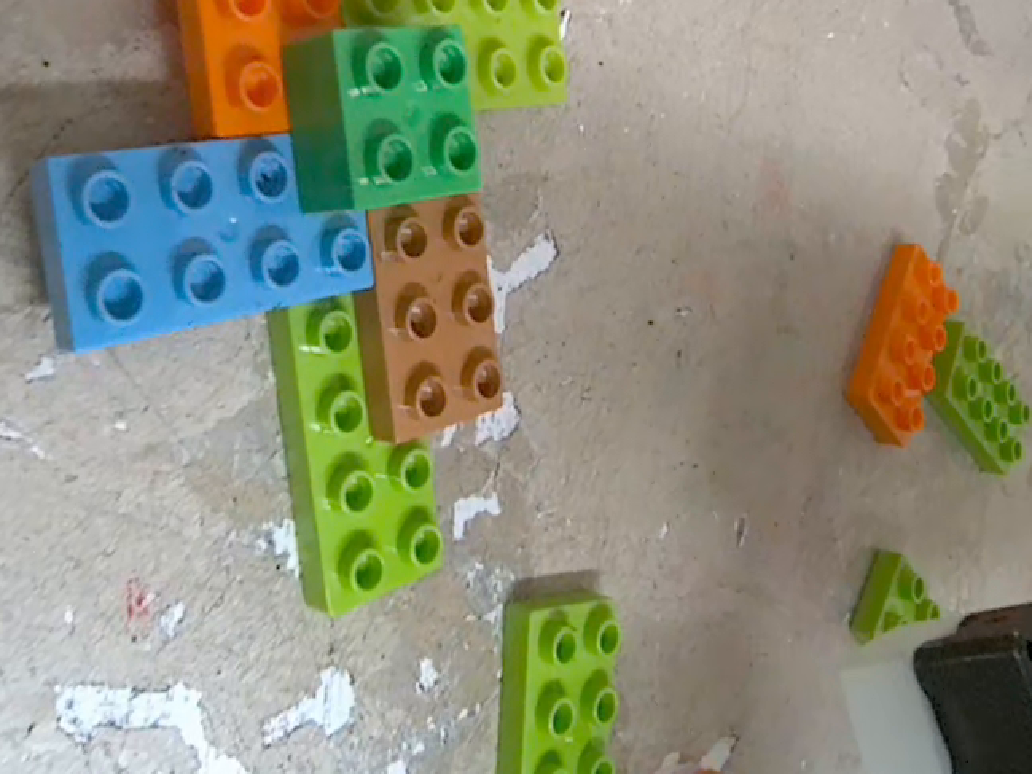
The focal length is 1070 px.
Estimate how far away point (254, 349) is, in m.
0.227
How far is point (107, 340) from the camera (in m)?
0.186
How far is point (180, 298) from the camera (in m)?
0.194
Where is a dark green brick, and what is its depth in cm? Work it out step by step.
Pixel: (386, 115)
Endpoints: (292, 126), (473, 108)
Size in the image = √((473 - 292)² + (126 - 108)²) = 182 px
Actual size ≈ 3.6 cm
Distance = focal length × actual size / size in the image = 1070 × 3.6 / 182 = 21.2 cm
